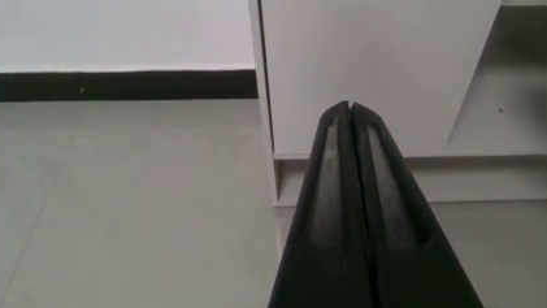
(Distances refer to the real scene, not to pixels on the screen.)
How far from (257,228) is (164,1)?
360 mm

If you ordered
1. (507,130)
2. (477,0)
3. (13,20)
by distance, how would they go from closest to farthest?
(477,0) < (507,130) < (13,20)

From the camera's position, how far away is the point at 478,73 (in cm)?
59.2

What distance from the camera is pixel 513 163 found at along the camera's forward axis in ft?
2.104

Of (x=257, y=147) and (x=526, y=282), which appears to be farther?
(x=257, y=147)

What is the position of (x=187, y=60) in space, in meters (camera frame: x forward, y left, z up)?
(0.711, 0.139, 0.155)

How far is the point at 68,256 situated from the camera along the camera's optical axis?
0.615 metres

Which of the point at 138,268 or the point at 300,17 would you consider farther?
the point at 138,268

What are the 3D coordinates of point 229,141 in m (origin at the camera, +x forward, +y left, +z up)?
(0.712, 0.070, 0.023)

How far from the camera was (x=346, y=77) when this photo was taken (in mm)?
447

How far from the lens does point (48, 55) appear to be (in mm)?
715

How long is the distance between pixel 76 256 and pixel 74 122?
0.810 feet

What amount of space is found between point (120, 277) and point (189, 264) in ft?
0.295

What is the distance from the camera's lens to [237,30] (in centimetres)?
66.6

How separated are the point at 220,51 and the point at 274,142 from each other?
9.71 inches

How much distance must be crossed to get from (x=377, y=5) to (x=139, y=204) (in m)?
0.455

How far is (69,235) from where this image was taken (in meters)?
0.634

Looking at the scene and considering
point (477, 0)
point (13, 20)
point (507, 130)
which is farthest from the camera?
point (13, 20)

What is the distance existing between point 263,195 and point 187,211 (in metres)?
0.112

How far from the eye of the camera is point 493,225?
600mm

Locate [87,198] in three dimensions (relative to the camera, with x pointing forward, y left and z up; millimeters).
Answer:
(667, 275, -65)

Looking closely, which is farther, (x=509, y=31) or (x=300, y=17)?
(x=509, y=31)

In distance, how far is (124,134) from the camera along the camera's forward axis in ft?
2.402
